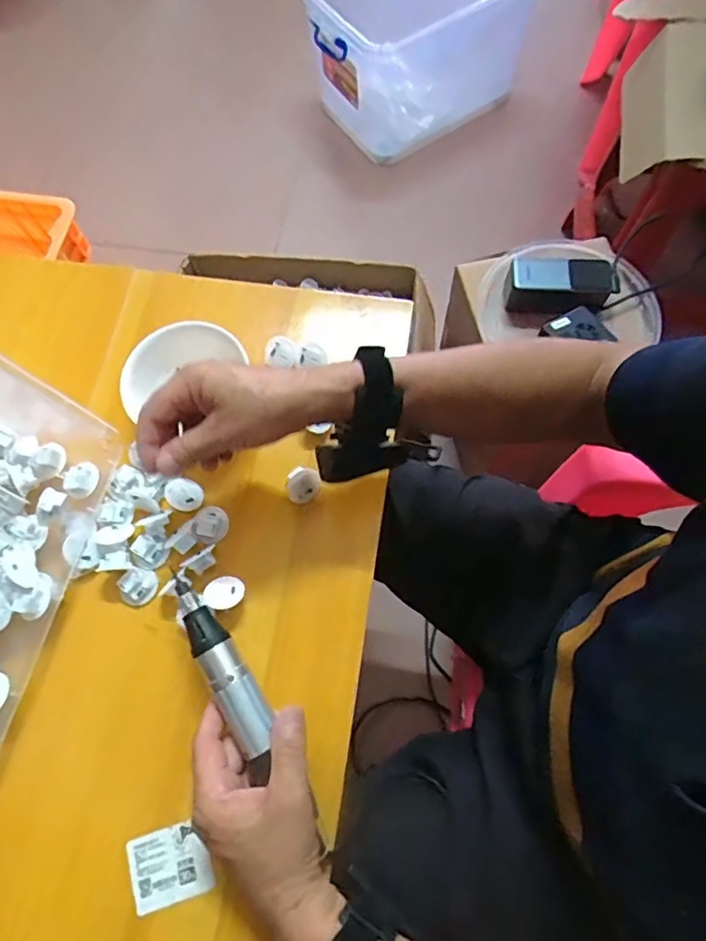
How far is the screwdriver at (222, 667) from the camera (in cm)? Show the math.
Opposite edges: (175, 574), (268, 781)
True span parallel to the image plane ≈ 16.9 cm
Span in the image = sqrt((268 - 175)^2 + (781 - 574)^2) = 227 px
Focal length ≈ 570 px
Distance from the camera = focal length * true span / span in the image = 570 * 16.9 / 227 = 42.4 cm
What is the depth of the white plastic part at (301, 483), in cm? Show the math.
Opposite edges: (302, 466), (302, 505)
True span parallel to the image plane ≈ 3.6 cm
Span in the image = 505 - 466 = 39 px
Distance from the camera = focal length * true span / span in the image = 570 * 3.6 / 39 = 52.6 cm
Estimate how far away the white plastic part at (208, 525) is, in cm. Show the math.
Opposite edges: (208, 506), (208, 545)
True span parallel to the image plane ≈ 3.6 cm
Span in the image = 545 - 506 = 39 px
Distance from the camera = focal length * true span / span in the image = 570 * 3.6 / 39 = 52.6 cm
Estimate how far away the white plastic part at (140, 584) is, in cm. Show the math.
Opposite edges: (117, 586), (158, 586)
True span parallel to the image plane ≈ 3.6 cm
Span in the image = 158 - 117 = 41 px
Distance from the camera = focal length * true span / span in the image = 570 * 3.6 / 41 = 50.0 cm
